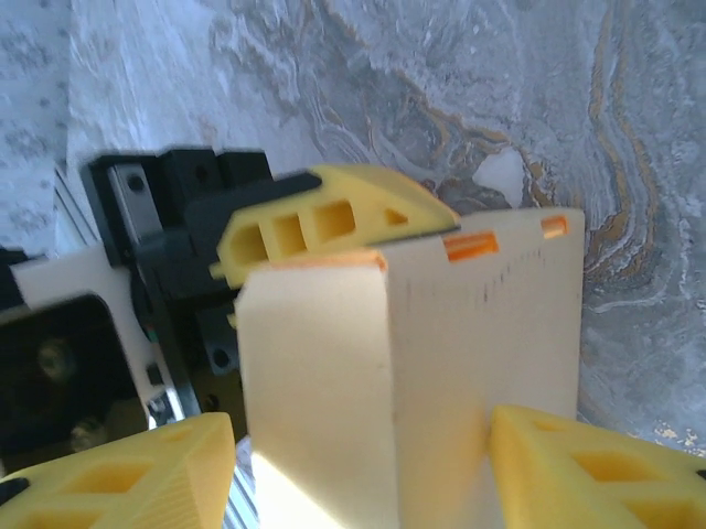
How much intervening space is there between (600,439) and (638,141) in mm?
95

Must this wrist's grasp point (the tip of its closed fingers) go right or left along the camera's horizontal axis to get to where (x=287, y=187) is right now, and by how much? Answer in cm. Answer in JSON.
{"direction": "left", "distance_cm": 1.9}

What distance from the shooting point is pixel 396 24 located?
0.180 m

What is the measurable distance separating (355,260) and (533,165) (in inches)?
4.12

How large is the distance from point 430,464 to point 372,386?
2.1 centimetres

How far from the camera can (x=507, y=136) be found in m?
0.154

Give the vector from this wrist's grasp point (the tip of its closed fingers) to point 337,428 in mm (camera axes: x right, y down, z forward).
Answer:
(-4, -6, -17)

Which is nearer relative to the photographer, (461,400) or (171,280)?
(461,400)

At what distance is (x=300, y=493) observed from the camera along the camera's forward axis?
84 mm

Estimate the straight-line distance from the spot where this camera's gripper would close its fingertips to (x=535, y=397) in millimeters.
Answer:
53

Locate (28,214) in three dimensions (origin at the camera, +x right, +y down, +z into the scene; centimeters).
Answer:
(-45.9, -7.1, 59.9)

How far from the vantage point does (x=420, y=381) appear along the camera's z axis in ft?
0.244

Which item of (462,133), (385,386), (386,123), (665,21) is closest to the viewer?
(385,386)

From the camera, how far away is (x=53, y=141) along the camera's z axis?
0.561m

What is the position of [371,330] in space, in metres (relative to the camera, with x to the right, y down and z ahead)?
(0.003, 0.011, 0.070)

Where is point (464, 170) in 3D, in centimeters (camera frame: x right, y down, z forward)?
(4.3, -3.7, 16.7)

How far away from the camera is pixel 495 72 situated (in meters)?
0.153

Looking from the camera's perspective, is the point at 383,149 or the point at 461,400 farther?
the point at 383,149

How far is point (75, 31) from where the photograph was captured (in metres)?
0.461

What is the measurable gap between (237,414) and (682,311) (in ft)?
0.459

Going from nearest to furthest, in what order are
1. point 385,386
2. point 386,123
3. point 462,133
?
point 385,386 → point 462,133 → point 386,123

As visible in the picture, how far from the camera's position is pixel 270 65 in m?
0.240

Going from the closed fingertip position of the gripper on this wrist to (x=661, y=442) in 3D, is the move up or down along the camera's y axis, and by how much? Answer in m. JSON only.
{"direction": "down", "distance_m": 0.020}

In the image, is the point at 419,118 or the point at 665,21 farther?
the point at 419,118

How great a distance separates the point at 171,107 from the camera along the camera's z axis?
13.02 inches

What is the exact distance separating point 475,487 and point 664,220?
0.095 meters

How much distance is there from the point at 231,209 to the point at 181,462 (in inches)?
2.63
